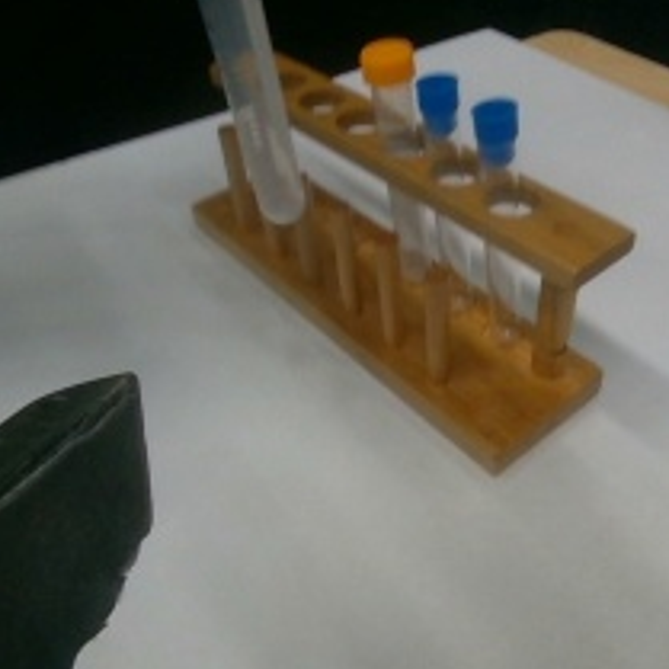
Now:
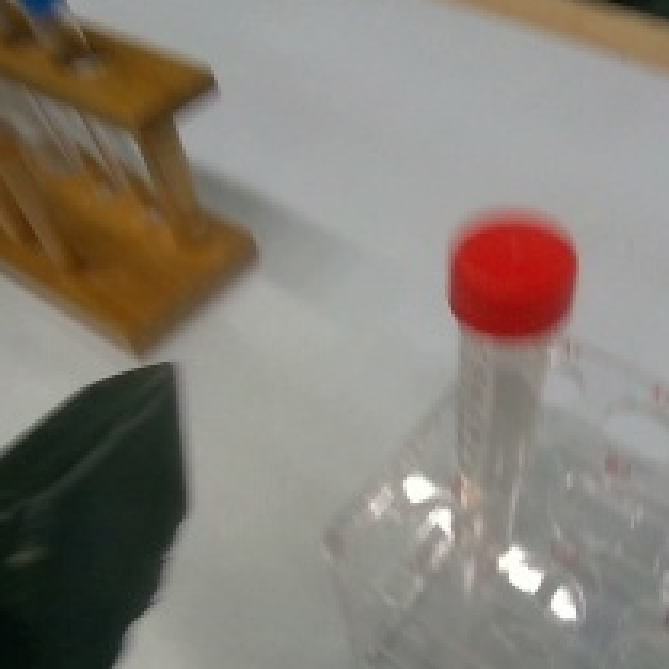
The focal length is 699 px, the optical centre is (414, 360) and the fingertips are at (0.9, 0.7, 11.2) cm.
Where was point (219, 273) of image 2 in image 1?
[568, 401]
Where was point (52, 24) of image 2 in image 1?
[497, 167]
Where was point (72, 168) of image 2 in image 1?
[431, 277]
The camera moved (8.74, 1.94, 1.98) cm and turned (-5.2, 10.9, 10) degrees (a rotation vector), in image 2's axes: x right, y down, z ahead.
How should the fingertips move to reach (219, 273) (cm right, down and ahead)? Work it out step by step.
Match in image 1: (568, 401)
Lens distortion: small
With the camera's turn undone = (568, 401) rotated by (5.2, -10.9, -10) degrees = (432, 322)
Parallax in x = 432 - 219 = 213 px
Pixels from centre = 432 - 414 = 18 px
Depth = (focal length × move right - pixels from centre × move ahead) / parallax = (699 × 8.74 - 18 × 1.98) / 213 = (6109.26 - 35.64) / 213 = 6073.62 / 213 = 28.5 cm
Right of the camera = (x - centre x) × depth / focal length = (219 - 414) × 28.5 / 699 = -8.0 cm
Down from the camera = (y - centre y) × depth / focal length = (273 - 360) × 28.5 / 699 = -3.5 cm
Offset = (right, down, depth) - fingertips = (-8.0, -3.5, 28.5) - (0.9, 0.7, 11.2) = (-8.9, -4.2, 17.3) cm
Between the fingers? no
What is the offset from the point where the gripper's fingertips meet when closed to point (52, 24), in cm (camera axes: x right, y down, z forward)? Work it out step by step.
Match in image 1: (497, 167)
Lens distortion: small
With the camera's turn undone = (497, 167) rotated by (5.2, -10.9, -10) degrees = (323, 97)
Parallax in x = 323 - 52 = 271 px
Pixels from centre = 323 - 414 = -91 px
Depth = (focal length × move right - pixels from centre × move ahead) / parallax = (699 × 8.74 - (-91) × 1.98) / 271 = (6109.26 - (-180.18)) / 271 = 6289.44 / 271 = 23.2 cm
Right of the camera ≈ -12.2 cm
Down from the camera ≈ -11.3 cm
Offset = (right, down, depth) - fingertips = (-12.2, -11.3, 23.2) - (0.9, 0.7, 11.2) = (-13.1, -12.0, 12.0) cm
Between the fingers? no
